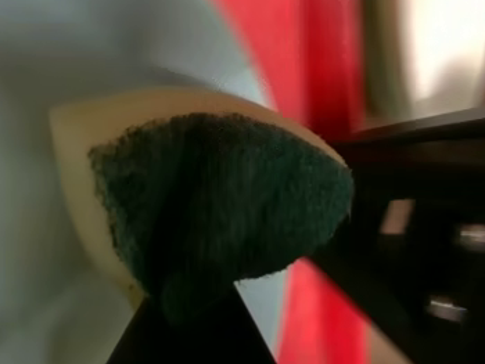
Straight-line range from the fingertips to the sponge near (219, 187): 3.3 cm.
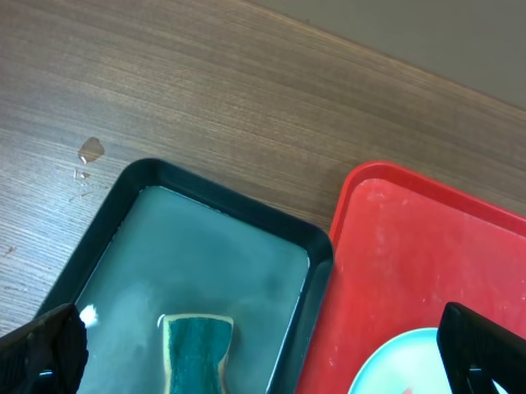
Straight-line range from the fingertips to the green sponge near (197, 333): 19.1 cm.
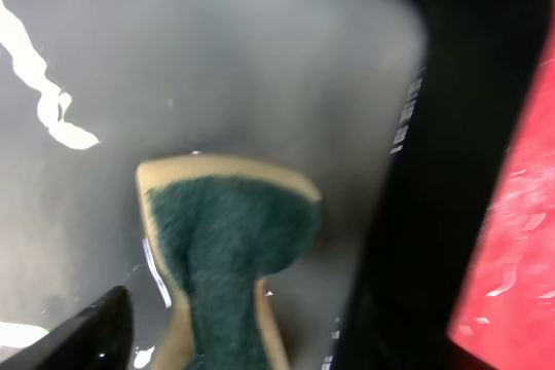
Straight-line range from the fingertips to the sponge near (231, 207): 3.0 cm.
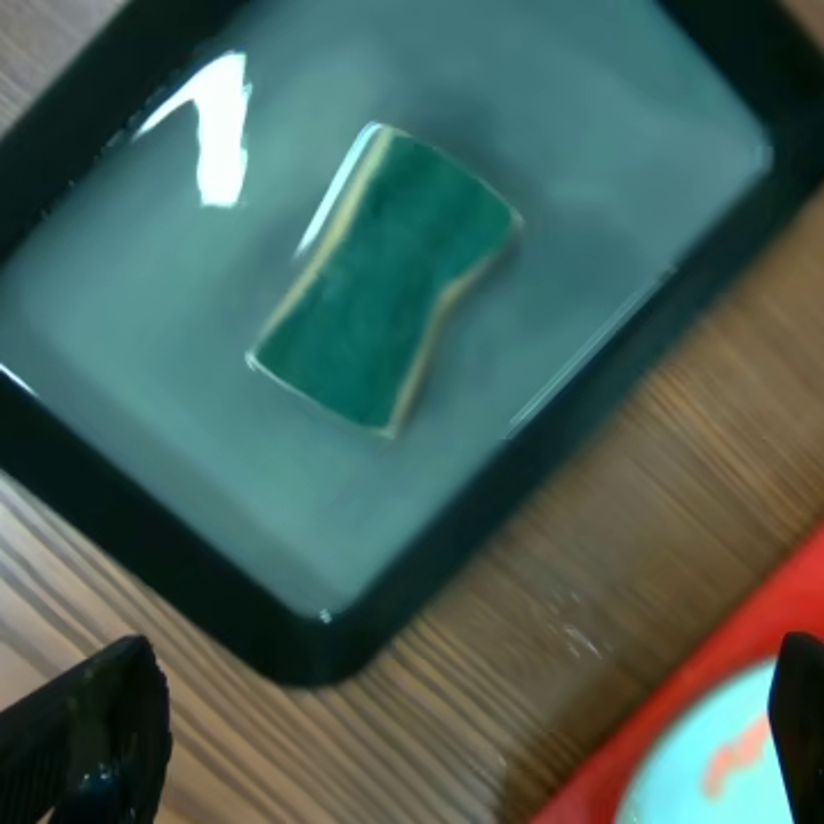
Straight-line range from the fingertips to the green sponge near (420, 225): 17.0 cm.
